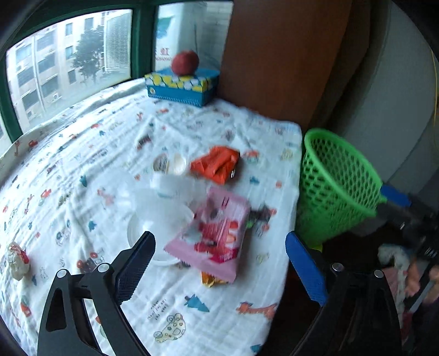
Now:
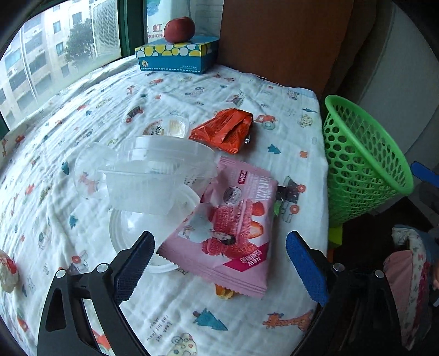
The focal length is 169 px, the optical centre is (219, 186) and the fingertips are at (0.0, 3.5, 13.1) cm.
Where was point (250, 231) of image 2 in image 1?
[226, 239]
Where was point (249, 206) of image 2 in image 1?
[228, 223]
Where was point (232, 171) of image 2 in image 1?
[218, 198]
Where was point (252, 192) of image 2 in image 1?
[231, 214]
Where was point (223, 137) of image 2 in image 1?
[214, 170]
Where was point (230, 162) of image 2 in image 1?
[217, 191]
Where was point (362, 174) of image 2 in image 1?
[332, 199]
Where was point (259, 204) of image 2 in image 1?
[235, 222]
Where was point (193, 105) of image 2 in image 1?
[193, 139]
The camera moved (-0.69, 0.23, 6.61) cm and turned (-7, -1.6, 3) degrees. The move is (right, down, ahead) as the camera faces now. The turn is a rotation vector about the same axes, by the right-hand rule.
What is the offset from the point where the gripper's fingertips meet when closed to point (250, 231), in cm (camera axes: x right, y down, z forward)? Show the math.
In image 1: (226, 239)
Lens distortion: small
Without the rotation = (226, 239) rotated by (7, 1.6, -3) degrees = (233, 217)
Disparity in x = 233 − 250 = -17 px
Pixels from centre = 233 − 219 = 14 px
Depth = (focal length × move right − pixels from centre × move ahead) ÷ disparity = (169 × (-0.69) − 14 × 6.61) ÷ (-17) = (-116.61 − 92.54) ÷ (-17) = -209.15 ÷ (-17) = 12.3 cm
Right of the camera ≈ 2.4 cm
Down from the camera ≈ 3.5 cm
From the fingertips = (right, down, depth) − fingertips = (2.4, 3.5, 12.3) − (0.0, 3.5, 13.1) = (2.4, 0.0, -0.8) cm
Is that point where the fingertips would close? maybe
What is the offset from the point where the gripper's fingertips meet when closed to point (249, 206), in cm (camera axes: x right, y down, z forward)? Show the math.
In image 1: (228, 223)
Lens distortion: small
Without the rotation = (228, 223) rotated by (7, 1.6, -3) degrees = (234, 201)
Disparity in x = 234 − 249 = -15 px
Pixels from centre = 234 − 219 = 15 px
Depth = (focal length × move right − pixels from centre × move ahead) ÷ disparity = (169 × (-0.69) − 15 × 6.61) ÷ (-15) = (-116.61 − 99.15) ÷ (-15) = -215.76 ÷ (-15) = 14.4 cm
Right of the camera ≈ 2.7 cm
Down from the camera ≈ 1.8 cm
From the fingertips = (right, down, depth) − fingertips = (2.7, 1.8, 14.4) − (0.0, 3.5, 13.1) = (2.7, -1.7, 1.3) cm
Is that point where the fingertips would close? no
